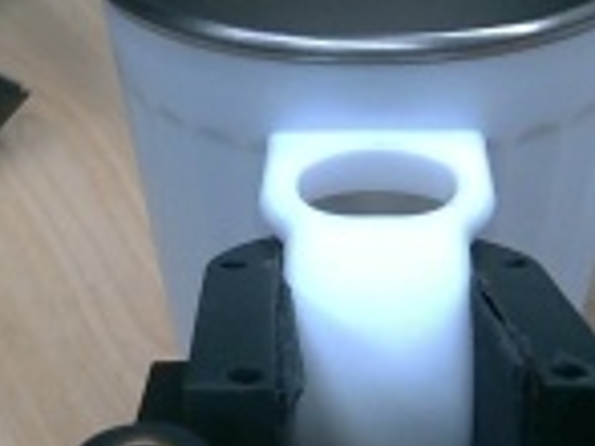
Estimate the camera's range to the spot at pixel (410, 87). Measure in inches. around 3.8 in
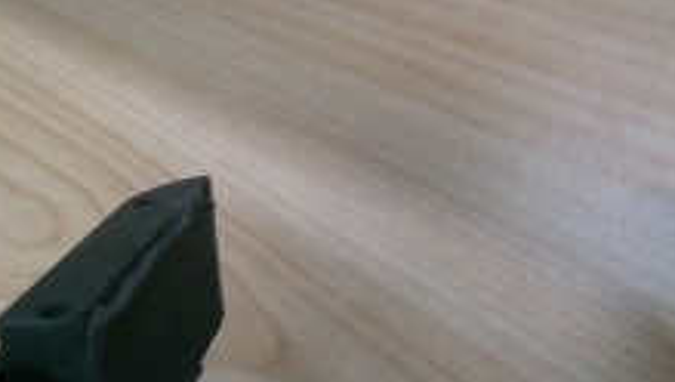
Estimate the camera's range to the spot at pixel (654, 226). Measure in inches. around 4.7 in
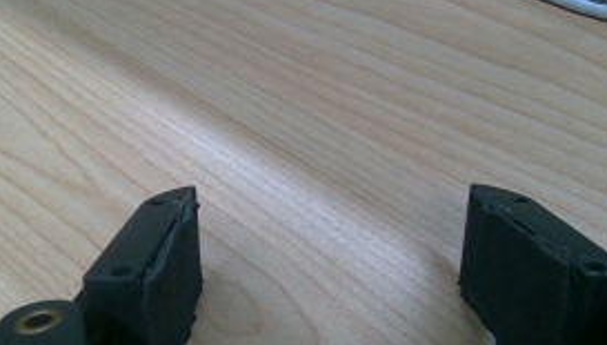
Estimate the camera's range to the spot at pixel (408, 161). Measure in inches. around 5.0 in
